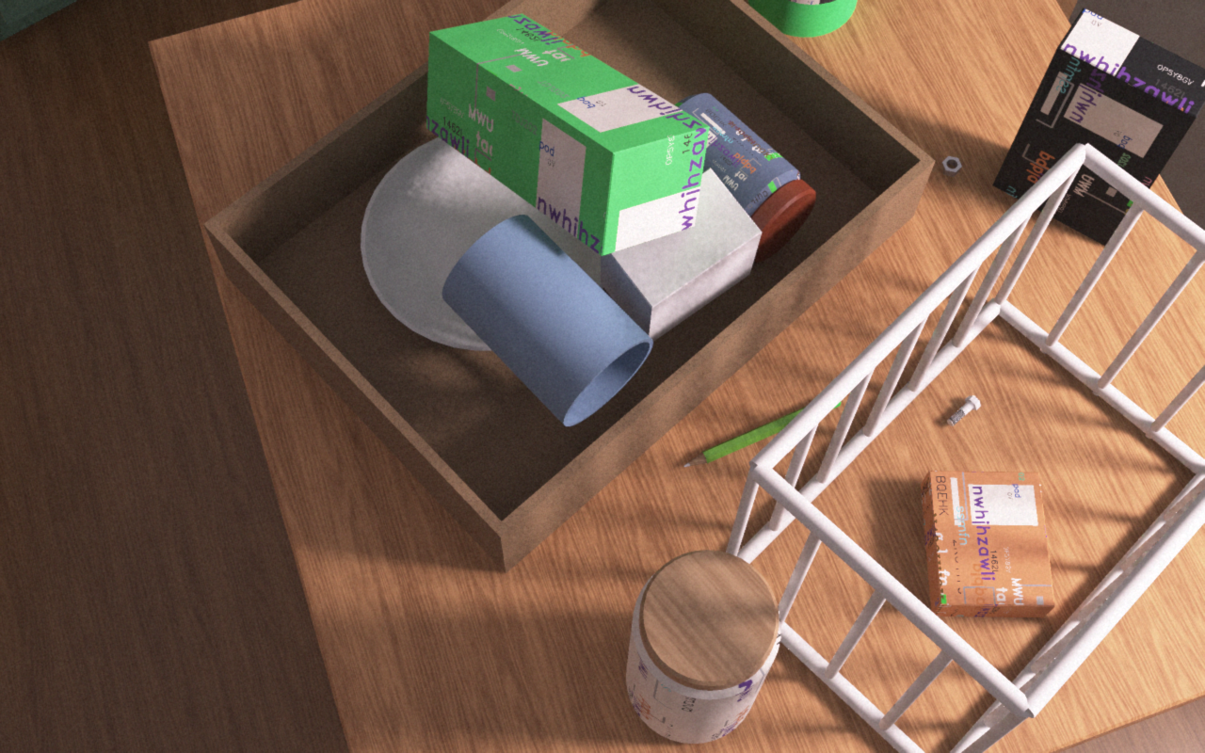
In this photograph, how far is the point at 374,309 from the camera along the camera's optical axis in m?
1.066

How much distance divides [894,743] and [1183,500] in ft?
0.800

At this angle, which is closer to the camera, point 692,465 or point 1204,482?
point 1204,482

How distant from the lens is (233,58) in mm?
1157

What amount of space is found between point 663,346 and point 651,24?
0.278 meters

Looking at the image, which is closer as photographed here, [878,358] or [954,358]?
[878,358]

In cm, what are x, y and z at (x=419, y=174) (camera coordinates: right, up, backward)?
(-13.2, 14.6, -108.7)

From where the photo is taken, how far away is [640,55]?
116.1 centimetres

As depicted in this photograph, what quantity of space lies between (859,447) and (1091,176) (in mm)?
252

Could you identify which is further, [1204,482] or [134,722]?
[134,722]

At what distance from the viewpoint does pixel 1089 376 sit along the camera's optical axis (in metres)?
1.042

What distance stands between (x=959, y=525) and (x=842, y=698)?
0.448ft

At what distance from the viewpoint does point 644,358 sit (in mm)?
957

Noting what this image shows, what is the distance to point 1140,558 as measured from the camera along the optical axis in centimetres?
86.0

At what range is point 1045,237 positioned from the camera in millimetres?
1102

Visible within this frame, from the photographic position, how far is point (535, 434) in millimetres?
1028

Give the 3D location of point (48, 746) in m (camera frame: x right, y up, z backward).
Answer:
(-0.568, -0.380, -1.546)
